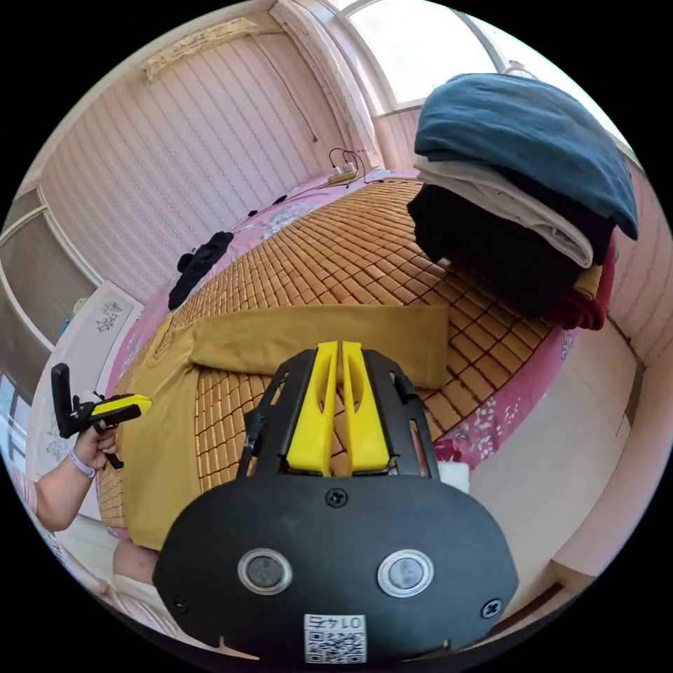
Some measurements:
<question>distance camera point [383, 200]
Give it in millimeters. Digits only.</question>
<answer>533</answer>
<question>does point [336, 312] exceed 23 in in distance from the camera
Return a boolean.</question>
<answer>False</answer>
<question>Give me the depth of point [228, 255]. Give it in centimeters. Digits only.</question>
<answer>84.4</answer>
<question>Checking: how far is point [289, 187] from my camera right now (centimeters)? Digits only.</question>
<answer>139.5</answer>
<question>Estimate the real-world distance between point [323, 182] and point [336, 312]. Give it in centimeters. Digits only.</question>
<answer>129.7</answer>
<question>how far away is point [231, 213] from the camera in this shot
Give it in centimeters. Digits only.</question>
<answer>134.6</answer>
